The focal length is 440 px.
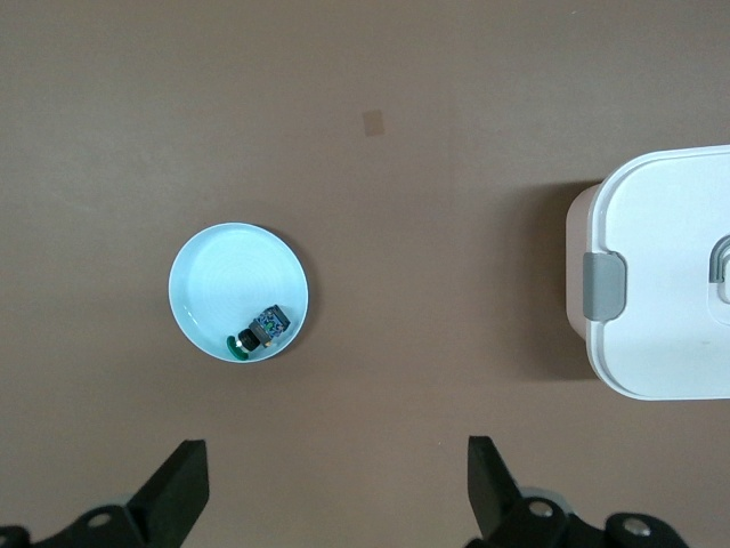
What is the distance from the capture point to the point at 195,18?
21.16 inches

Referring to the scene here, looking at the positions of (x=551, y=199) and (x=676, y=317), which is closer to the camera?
(x=676, y=317)

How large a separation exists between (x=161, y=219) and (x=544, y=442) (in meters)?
0.594

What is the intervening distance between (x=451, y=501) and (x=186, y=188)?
0.559 metres

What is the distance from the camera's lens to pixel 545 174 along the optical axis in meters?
0.541

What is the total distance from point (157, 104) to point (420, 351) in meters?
0.463

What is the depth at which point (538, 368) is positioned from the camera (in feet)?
1.904

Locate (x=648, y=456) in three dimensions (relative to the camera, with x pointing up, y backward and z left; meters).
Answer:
(-0.239, -0.590, -0.377)

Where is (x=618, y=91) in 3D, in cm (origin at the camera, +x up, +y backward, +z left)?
(22.2, -52.1, -29.7)

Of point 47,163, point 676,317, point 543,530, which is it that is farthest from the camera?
point 47,163

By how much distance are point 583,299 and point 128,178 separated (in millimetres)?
563

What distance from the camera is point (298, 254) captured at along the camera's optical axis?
1.892 feet

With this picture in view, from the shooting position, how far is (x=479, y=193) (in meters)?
0.550

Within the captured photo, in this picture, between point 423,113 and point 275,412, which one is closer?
point 423,113

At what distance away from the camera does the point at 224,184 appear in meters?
0.568

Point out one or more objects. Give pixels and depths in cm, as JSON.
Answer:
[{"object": "pale blue plate", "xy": [210, 274], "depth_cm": 58.5}, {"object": "white box", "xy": [668, 285], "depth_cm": 40.7}, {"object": "green-capped switch", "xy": [261, 332], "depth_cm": 56.5}]

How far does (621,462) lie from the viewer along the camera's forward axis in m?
0.594

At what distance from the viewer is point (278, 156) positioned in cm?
55.8
